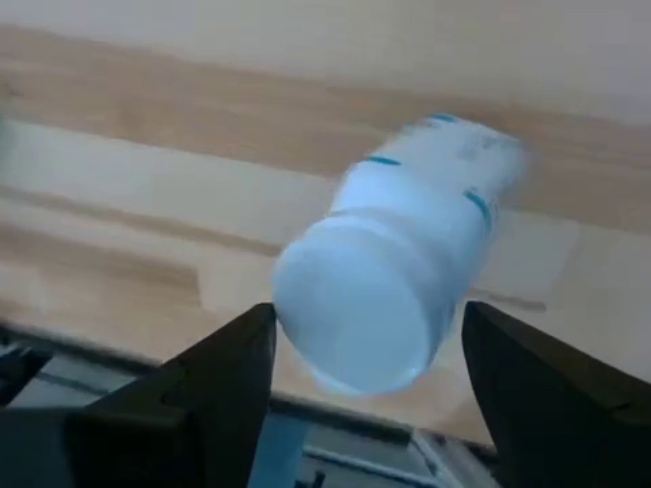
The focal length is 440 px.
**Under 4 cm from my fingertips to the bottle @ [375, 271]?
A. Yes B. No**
A.

